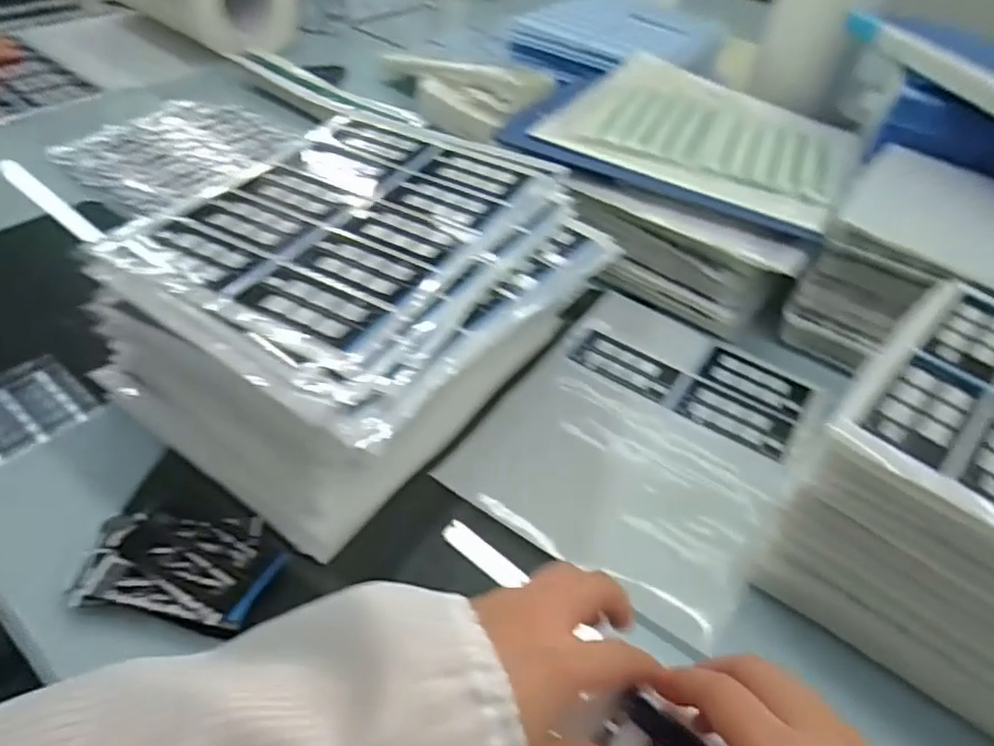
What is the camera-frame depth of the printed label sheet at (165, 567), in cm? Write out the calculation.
Edge pixels: (95, 543), (274, 580)
Actual span across the view ≈ 10.7 cm
Span in pixels = √((274 - 95)² + (580 - 543)²) = 183 px
Focal length ≈ 640 px
Depth = focal length · actual span / span in pixels = 640 · 10.7 / 183 = 37.4 cm
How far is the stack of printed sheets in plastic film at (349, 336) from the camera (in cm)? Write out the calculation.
Edge pixels: (218, 484), (545, 161)
Actual span across the view ≈ 34.7 cm
Span in pixels = √((545 - 218)² + (484 - 161)²) = 460 px
Depth = focal length · actual span / span in pixels = 640 · 34.7 / 460 = 48.3 cm
